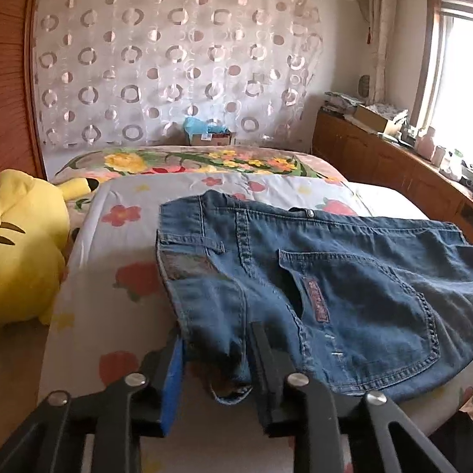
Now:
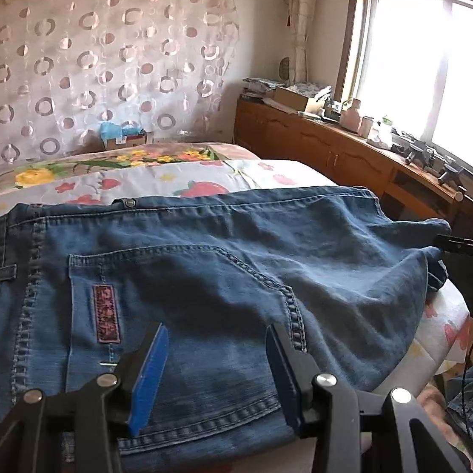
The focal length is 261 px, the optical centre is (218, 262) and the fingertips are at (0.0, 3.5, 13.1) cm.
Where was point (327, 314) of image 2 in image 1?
[445, 313]
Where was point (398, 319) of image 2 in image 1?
out of view
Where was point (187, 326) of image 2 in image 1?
[368, 315]
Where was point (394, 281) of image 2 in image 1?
out of view
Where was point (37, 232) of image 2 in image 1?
[241, 221]
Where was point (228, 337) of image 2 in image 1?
[394, 324]
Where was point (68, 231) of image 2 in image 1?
[267, 227]
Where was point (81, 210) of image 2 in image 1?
[275, 211]
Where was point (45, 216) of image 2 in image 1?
[246, 209]
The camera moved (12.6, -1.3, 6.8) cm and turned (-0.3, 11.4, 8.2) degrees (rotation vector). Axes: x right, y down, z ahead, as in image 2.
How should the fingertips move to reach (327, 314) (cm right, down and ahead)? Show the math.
Match in image 1: (445, 313)
Lens distortion: too large to triangulate
Depth ≈ 17.9 cm
Right of the camera ≈ 8.1 cm
Down from the camera ≈ 3.9 cm
From the fingertips = (right, down, depth) - fingertips = (8.1, 3.9, 17.9) - (0.0, 3.5, 13.1) = (8.1, 0.4, 4.8) cm
Would the fingertips close on that exact spot? no
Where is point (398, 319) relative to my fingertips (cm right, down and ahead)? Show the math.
Match in image 1: out of view, so can't triangulate
Depth ≈ 17.3 cm
Right of the camera ≈ 14.8 cm
Down from the camera ≈ 4.7 cm
From the fingertips = (right, down, depth) - fingertips = (14.8, 4.7, 17.3) - (0.0, 3.5, 13.1) = (14.8, 1.2, 4.2) cm
Would the fingertips close on that exact spot? no
